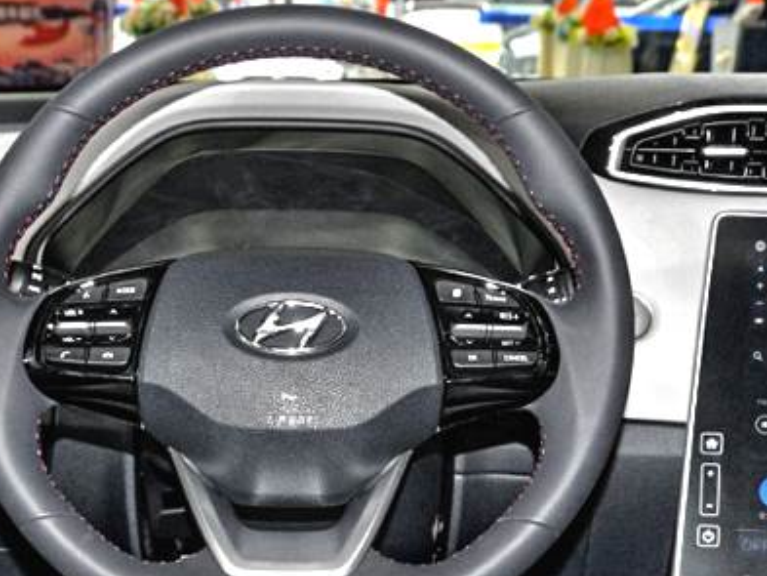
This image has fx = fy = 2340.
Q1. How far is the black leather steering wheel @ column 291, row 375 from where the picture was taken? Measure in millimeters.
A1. 1330 millimeters.

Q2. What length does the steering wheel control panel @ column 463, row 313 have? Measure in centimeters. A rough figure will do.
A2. I make the steering wheel control panel @ column 463, row 313 about 30 centimeters.

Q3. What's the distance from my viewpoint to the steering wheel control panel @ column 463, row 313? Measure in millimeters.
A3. I'd say 1335 millimeters.

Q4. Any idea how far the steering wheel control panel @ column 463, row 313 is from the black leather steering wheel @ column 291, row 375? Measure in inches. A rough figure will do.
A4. ~4 inches

